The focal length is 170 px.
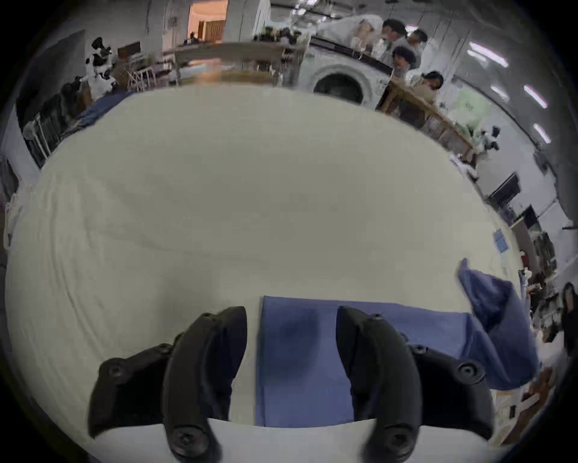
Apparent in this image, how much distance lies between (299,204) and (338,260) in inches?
2.88

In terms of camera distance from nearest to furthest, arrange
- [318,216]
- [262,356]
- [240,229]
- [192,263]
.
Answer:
[262,356] < [192,263] < [240,229] < [318,216]

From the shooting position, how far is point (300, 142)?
10.20 inches

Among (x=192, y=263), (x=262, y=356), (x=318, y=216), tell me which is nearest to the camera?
(x=262, y=356)

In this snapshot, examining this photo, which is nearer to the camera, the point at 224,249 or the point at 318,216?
the point at 224,249

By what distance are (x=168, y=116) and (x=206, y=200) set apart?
0.288 m

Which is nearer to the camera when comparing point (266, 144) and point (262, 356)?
point (262, 356)

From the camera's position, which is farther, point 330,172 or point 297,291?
point 330,172

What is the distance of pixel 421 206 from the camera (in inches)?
9.90

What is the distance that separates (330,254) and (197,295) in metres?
0.127

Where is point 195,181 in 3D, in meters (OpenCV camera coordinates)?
(-0.110, -0.059, 0.177)

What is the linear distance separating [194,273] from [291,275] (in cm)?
8.4

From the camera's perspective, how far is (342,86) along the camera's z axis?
2.639ft

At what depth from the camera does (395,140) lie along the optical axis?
1.314 feet

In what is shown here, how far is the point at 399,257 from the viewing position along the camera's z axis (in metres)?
0.183

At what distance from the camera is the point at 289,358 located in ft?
0.363

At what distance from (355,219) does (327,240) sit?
5.3cm

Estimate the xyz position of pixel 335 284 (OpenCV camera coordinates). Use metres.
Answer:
(0.043, 0.049, 0.150)

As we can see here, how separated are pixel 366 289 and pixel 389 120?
2.479 ft

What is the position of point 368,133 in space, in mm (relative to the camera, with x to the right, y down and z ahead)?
(205, -253, 364)

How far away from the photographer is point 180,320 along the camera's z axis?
108 mm

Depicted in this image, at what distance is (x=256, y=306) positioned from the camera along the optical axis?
5.05 inches

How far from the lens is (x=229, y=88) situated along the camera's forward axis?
39.0 centimetres
